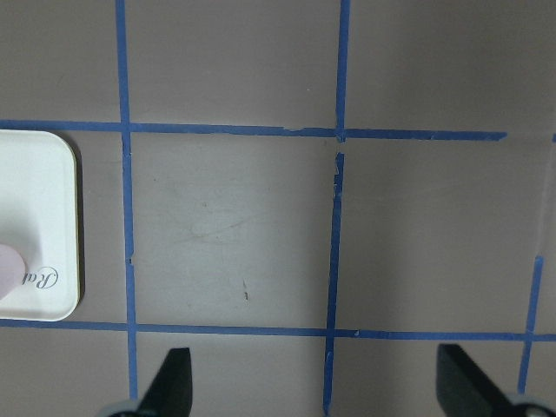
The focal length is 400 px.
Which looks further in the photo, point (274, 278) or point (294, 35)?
point (274, 278)

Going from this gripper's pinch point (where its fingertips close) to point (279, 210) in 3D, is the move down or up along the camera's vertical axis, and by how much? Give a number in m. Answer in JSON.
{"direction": "up", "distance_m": 0.057}

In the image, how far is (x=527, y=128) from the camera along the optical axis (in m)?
0.448

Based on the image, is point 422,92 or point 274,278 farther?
point 274,278

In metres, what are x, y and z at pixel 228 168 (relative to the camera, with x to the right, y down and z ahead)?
(-0.059, -0.048, 0.459)

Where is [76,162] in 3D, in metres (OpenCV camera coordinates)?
(-0.233, -0.055, 0.458)

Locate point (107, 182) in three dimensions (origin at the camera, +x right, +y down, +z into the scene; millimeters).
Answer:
(-199, -32, 462)

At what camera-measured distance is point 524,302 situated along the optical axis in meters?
0.482

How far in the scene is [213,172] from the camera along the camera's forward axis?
460 millimetres

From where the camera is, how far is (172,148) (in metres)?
0.455

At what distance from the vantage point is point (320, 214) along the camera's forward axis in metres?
0.467

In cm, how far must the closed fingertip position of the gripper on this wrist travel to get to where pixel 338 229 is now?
31.6

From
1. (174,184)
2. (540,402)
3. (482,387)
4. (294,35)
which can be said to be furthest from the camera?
(540,402)

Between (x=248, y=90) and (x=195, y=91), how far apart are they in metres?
0.059

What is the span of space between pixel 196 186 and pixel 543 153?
394mm

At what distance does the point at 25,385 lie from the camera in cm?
50.7

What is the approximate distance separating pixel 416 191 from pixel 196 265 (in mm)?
270

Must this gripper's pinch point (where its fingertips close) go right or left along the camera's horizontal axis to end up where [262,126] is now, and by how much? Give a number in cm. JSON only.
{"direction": "left", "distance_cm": 3.2}

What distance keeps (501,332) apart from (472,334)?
0.036 meters

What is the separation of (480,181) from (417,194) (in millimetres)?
73

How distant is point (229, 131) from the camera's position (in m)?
0.451

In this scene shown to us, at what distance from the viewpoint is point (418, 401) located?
1.659 ft

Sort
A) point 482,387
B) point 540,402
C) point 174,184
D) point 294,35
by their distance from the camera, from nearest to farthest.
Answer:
point 482,387
point 294,35
point 174,184
point 540,402

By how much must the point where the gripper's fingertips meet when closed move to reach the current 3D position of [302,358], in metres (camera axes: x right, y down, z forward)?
(0.015, 0.126, 0.337)

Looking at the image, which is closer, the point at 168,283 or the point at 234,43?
the point at 234,43

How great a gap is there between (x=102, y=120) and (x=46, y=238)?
155 mm

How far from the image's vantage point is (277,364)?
499 mm
